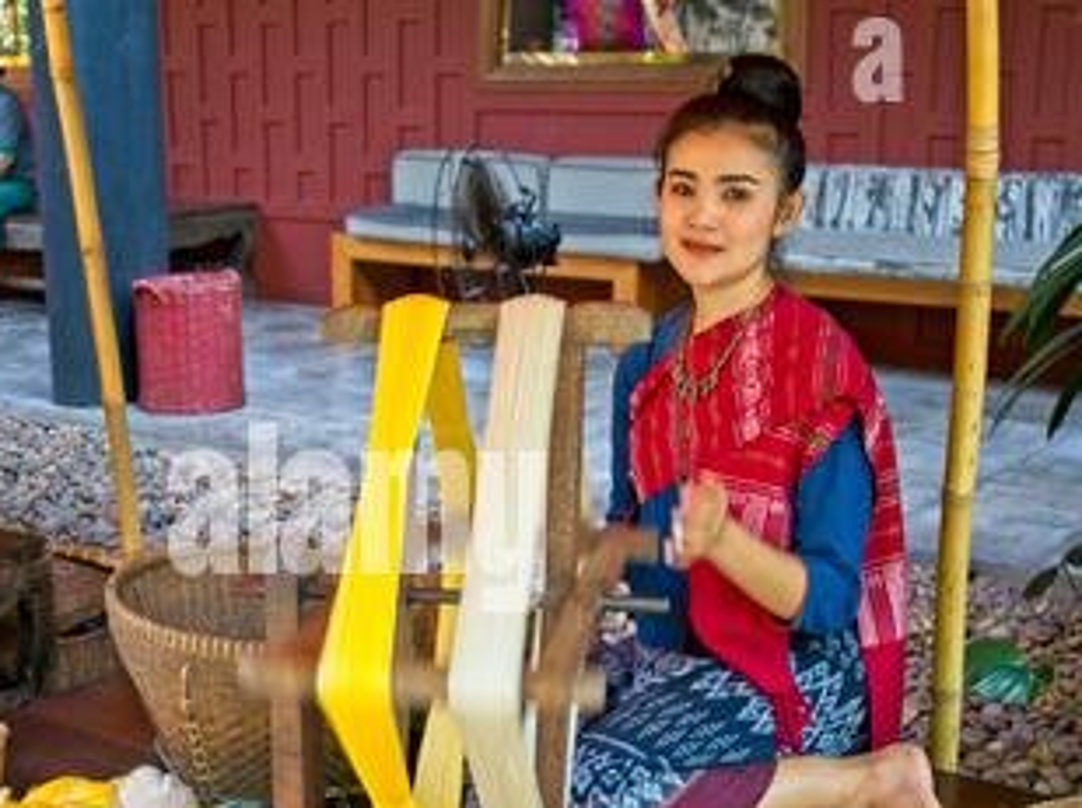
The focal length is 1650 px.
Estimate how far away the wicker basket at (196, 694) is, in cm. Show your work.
Edge pixels: (206, 571), (217, 804)
Physical span ≈ 27.8 cm
Span in the image = sqrt((217 - 206)^2 + (804 - 571)^2) = 233 px
Distance = focal length * physical span / span in the image = 1650 * 27.8 / 233 = 196.9 cm
